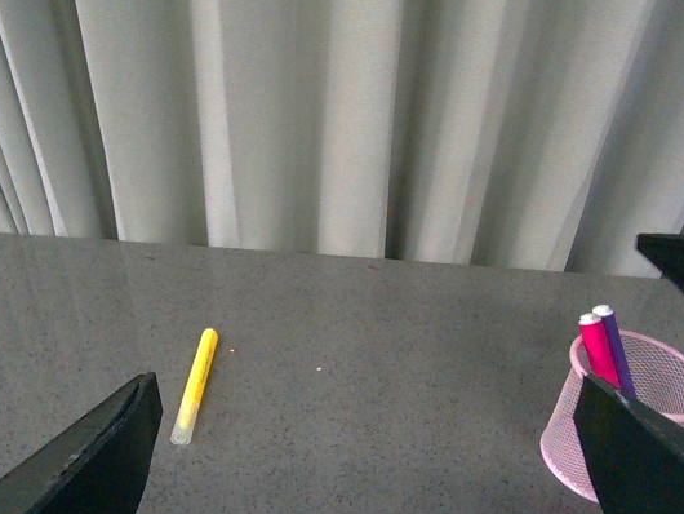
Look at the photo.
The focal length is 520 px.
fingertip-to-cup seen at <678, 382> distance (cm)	35.9
